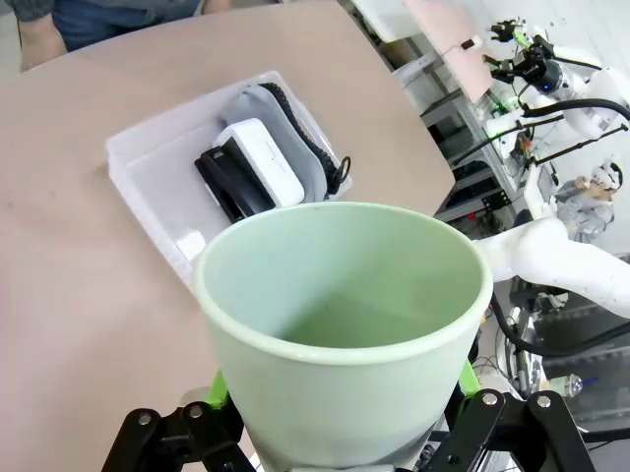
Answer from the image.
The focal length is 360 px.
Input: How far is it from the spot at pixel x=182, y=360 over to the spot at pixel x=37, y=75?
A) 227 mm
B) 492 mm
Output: B)
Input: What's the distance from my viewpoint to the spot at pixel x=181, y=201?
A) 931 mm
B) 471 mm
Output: B)
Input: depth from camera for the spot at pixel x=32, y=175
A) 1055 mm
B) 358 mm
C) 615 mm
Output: B)
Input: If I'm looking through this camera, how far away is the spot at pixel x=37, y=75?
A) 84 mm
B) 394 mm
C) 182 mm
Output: B)
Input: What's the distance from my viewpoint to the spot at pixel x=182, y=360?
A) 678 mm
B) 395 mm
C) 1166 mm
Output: B)
